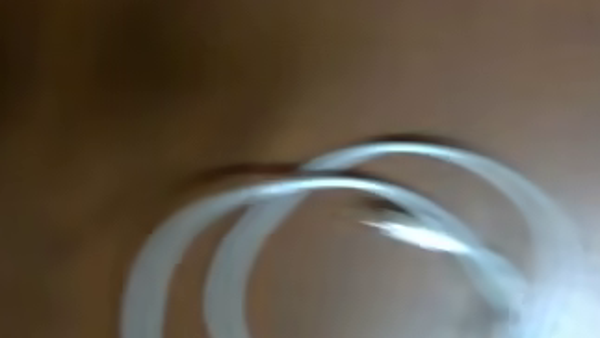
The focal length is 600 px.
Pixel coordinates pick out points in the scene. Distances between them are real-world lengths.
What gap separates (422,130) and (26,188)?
127 millimetres

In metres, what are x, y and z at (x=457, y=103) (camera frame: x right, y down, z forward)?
(0.047, -0.020, 0.187)

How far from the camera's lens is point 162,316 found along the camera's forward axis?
0.197m

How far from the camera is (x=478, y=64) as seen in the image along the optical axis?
18.5 centimetres

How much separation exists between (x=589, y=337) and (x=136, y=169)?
155mm

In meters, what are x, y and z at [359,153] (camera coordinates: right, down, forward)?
(0.018, -0.005, 0.189)

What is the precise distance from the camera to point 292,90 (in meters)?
0.186

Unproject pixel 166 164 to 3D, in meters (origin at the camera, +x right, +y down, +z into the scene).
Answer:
(-0.043, -0.001, 0.189)

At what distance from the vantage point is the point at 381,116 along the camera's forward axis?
188 mm

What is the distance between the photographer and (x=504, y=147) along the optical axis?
0.619ft

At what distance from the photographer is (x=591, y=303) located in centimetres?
19.5

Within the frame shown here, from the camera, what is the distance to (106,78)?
18.6cm

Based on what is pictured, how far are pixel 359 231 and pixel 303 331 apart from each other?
3.9 centimetres

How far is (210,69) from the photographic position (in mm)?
185

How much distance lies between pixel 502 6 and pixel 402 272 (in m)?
0.085

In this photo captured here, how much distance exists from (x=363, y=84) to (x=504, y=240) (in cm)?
6.6

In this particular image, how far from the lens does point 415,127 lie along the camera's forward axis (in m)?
0.188

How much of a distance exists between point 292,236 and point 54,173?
0.079 meters
